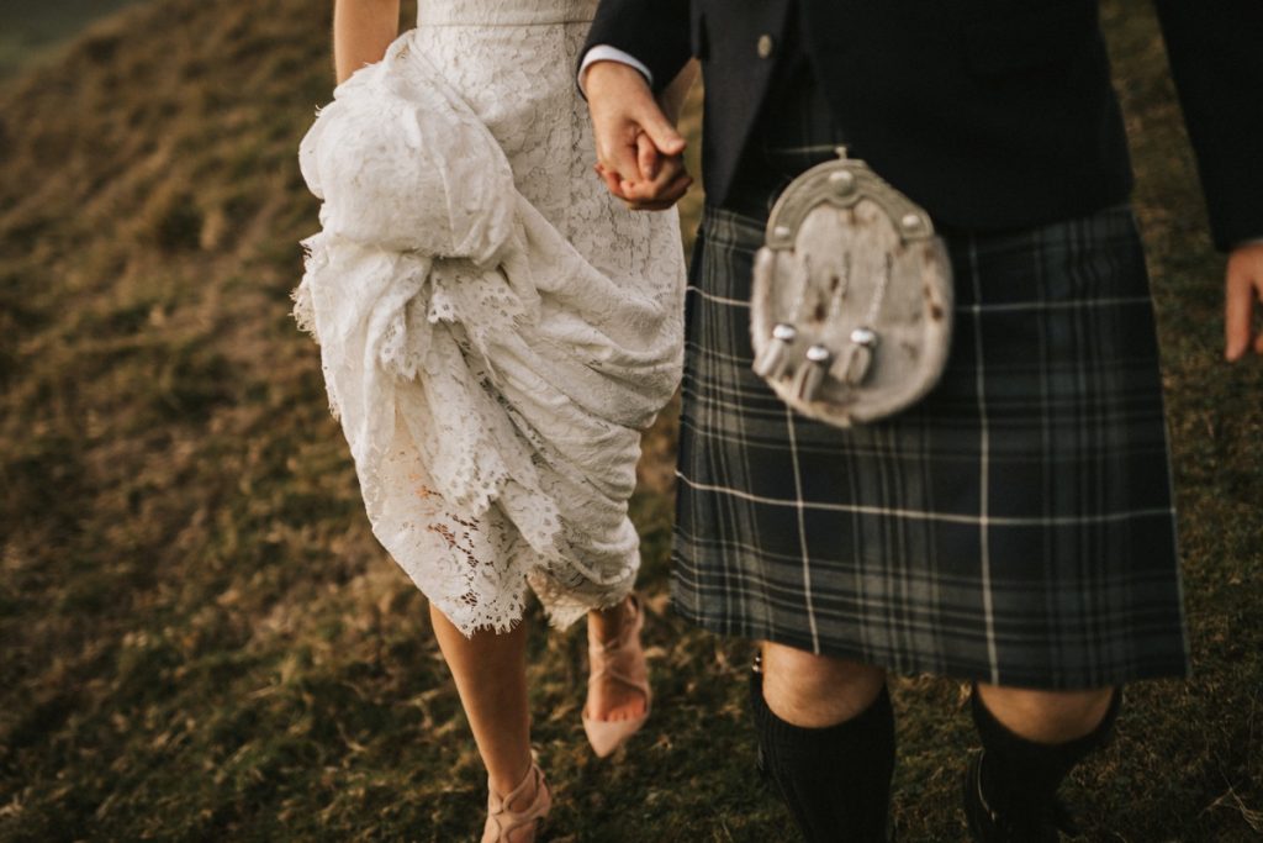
| the black knee-high sock @ x=1031, y=759 depth from viewpoint | 4.4 feet. |
| sensor-to-tartan kilt distance | 4.2 feet. |
| the white shirt cuff distance from viewpoint | 4.5 feet. |
